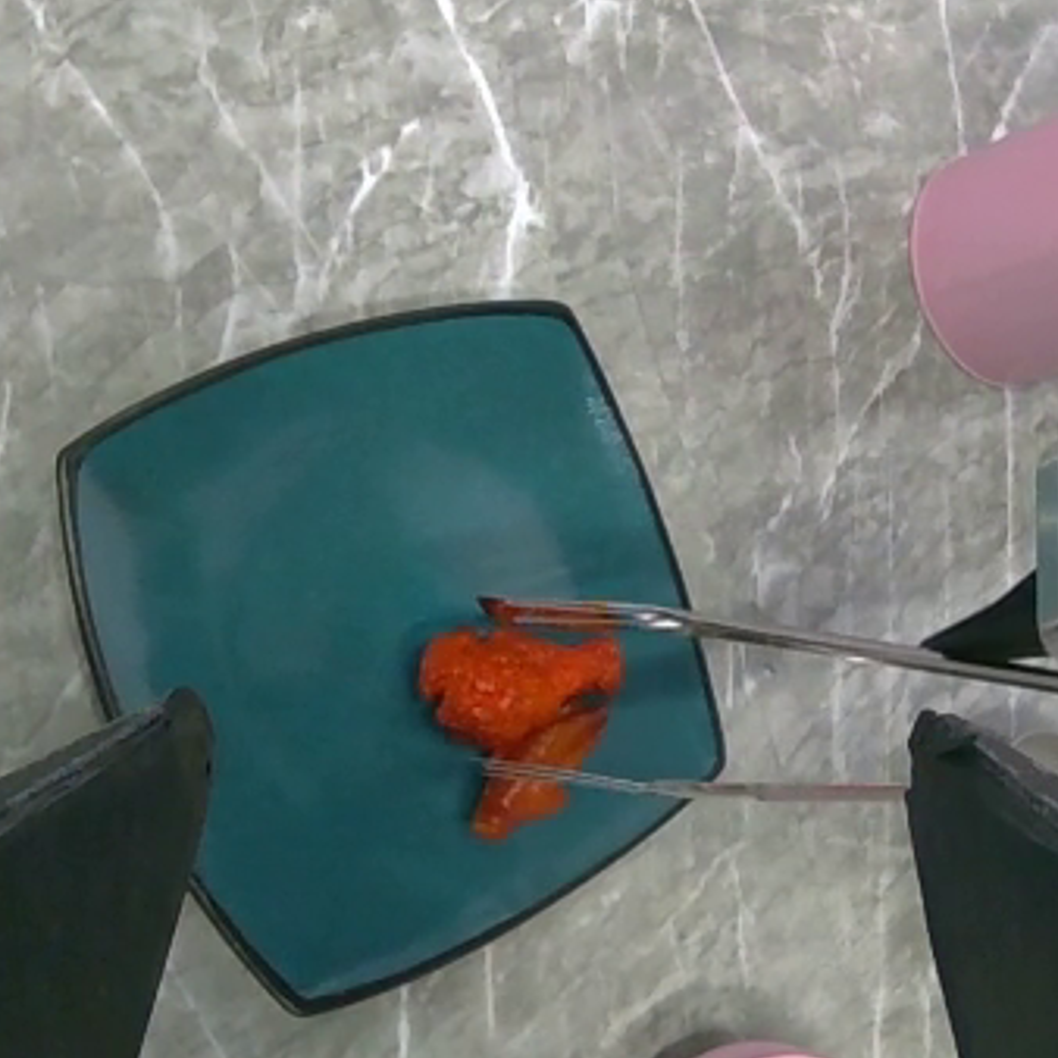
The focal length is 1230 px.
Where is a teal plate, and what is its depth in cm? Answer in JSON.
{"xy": [305, 511], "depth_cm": 35.3}
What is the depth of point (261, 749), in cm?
34.2
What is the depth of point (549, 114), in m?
0.429
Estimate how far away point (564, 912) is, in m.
0.410
